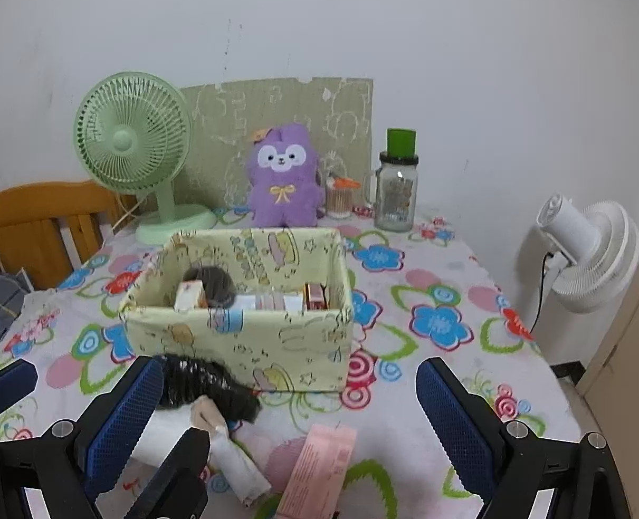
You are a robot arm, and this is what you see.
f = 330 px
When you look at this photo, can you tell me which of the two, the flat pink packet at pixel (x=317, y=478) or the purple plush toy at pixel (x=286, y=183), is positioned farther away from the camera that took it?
The purple plush toy.
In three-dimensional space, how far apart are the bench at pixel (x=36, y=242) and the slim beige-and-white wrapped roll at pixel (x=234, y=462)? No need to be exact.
Approximately 38 inches.
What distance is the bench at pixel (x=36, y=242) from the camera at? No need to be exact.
Approximately 28 inches.
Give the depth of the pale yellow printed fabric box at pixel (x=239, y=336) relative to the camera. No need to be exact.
Approximately 10 inches.
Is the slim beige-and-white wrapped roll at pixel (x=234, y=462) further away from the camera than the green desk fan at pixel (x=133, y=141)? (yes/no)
No.
